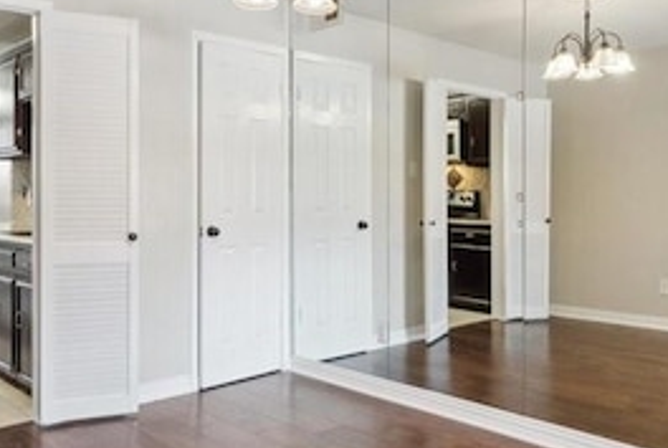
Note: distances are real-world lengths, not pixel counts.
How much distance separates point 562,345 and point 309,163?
2.00 m

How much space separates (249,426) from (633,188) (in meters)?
2.25

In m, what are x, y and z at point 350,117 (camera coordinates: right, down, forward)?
(0.11, -0.69, 4.46)

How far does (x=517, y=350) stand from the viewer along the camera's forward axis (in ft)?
11.8

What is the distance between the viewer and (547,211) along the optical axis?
139 inches

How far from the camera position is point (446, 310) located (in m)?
3.96

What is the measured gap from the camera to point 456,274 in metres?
3.89

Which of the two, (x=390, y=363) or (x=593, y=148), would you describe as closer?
(x=593, y=148)

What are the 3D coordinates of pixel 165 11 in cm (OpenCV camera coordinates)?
(-98, -124, 403)

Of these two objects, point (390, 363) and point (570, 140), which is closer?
point (570, 140)

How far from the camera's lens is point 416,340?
411cm

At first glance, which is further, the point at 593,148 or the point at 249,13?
the point at 249,13

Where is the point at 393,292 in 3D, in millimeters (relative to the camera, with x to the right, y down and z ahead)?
(370, 425, 4270)

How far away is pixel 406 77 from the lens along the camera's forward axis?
4.11 m

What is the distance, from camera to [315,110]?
4.59 m

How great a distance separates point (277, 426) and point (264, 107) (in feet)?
6.72

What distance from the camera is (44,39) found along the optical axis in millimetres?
3507

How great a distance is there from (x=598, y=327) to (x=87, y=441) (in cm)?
259

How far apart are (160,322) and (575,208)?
2402mm

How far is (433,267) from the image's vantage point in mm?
4004

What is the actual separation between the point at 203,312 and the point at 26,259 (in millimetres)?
1085
